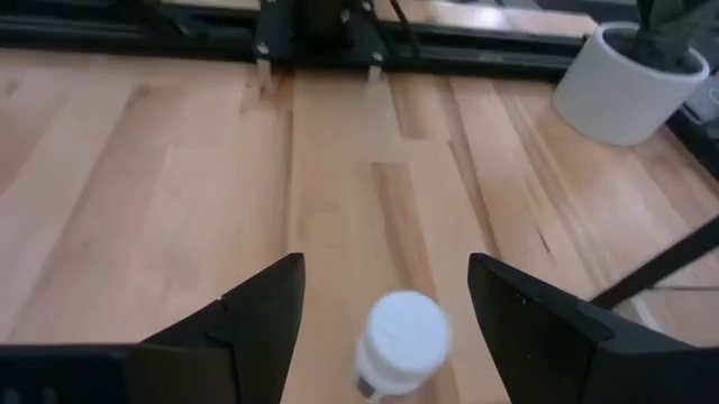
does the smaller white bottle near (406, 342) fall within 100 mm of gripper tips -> yes
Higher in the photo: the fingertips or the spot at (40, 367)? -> the fingertips
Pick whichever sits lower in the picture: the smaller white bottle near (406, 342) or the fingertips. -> the smaller white bottle near (406, 342)
